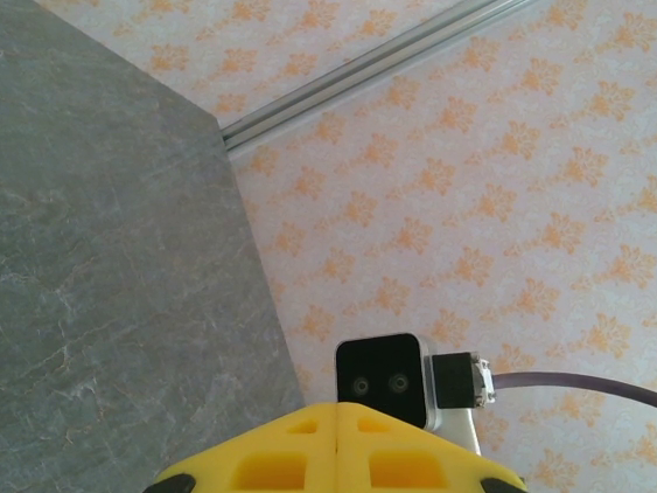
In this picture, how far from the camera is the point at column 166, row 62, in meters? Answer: Around 0.586 meters.
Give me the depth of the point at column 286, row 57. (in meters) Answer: Around 0.655 meters.
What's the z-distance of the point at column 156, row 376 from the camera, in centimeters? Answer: Around 40.0 centimeters.
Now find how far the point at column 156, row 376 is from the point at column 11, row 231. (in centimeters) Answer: Around 16.4 centimeters.
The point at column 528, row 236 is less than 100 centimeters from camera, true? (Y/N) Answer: Y.
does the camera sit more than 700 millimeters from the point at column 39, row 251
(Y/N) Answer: N.
